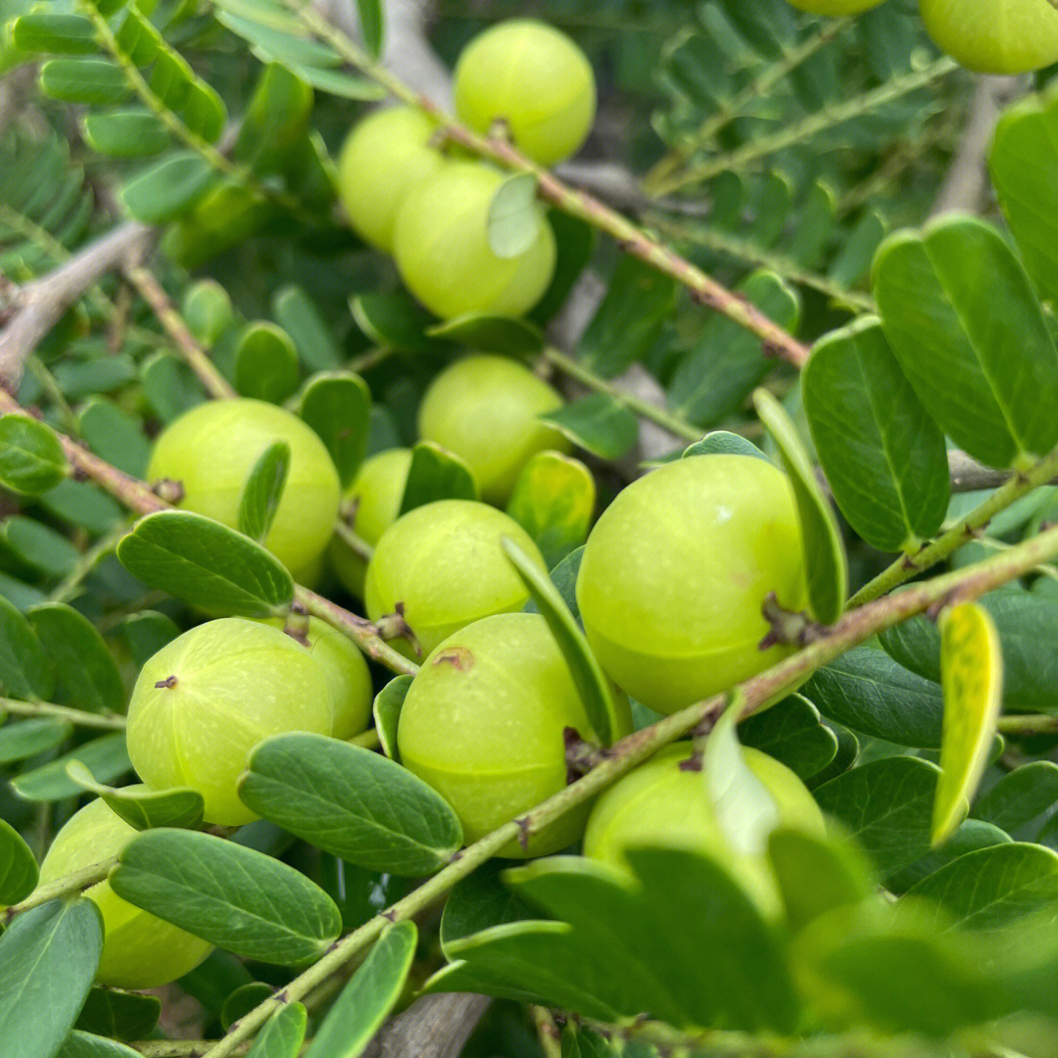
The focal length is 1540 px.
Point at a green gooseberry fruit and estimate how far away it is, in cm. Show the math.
Pixel: (691, 578)
Edge pixels: (630, 692), (754, 459)
Size in the image = √((754 - 630)² + (692 - 459)²) = 264 px
Real size ≈ 2.2 cm
Distance from the camera = focal length × real size / size in the image = 1540 × 2.2 / 264 = 12.8 cm
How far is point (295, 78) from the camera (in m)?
0.216
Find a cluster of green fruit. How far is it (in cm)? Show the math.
Pixel: (463, 188)
Edge pixels: (408, 288), (548, 25)
Size in the image = √((548 - 408)² + (288 - 25)²) = 298 px
Real size ≈ 4.4 cm
Distance from the camera = focal length × real size / size in the image = 1540 × 4.4 / 298 = 22.7 cm
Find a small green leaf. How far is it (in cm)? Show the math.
Pixel: (875, 439)
Edge pixels: (837, 331), (913, 545)
Size in the image = √((913 - 837)² + (545 - 331)²) = 227 px
Real size ≈ 2.0 cm
Distance from the camera = focal length × real size / size in the image = 1540 × 2.0 / 227 = 13.6 cm
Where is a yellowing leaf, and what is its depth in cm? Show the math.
Pixel: (965, 711)
Edge pixels: (946, 841), (976, 603)
Size in the image = √((976 - 946)² + (841 - 603)²) = 240 px
Real size ≈ 1.8 cm
Distance from the camera = focal length × real size / size in the image = 1540 × 1.8 / 240 = 11.6 cm
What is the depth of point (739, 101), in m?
0.258
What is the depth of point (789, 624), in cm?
12.9
